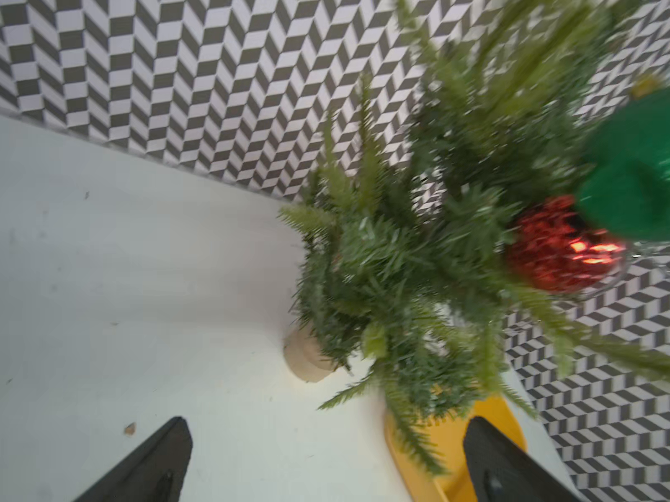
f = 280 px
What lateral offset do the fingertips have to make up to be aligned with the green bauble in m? right: 0.132
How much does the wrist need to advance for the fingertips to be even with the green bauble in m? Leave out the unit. 0.052
